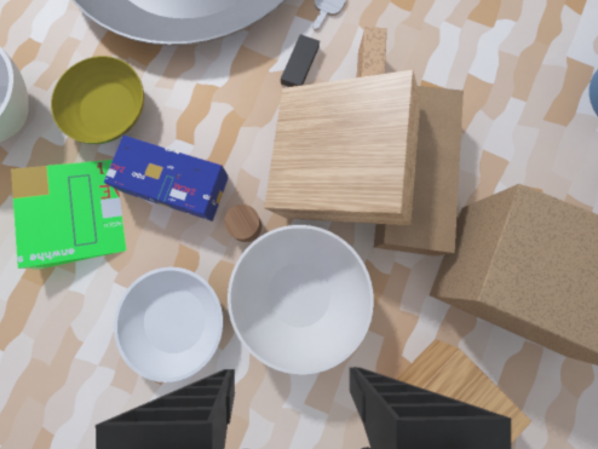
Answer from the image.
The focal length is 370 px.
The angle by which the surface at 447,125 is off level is 0 degrees.
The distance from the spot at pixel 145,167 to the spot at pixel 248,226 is 0.10 meters.
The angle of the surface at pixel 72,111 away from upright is 54 degrees.
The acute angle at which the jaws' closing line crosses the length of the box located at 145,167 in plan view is 19 degrees.
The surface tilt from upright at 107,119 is 90 degrees.
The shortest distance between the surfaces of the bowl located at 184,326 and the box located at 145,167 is 0.04 meters.
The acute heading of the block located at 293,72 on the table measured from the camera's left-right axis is 68 degrees.
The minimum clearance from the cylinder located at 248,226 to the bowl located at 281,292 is 0.01 meters.
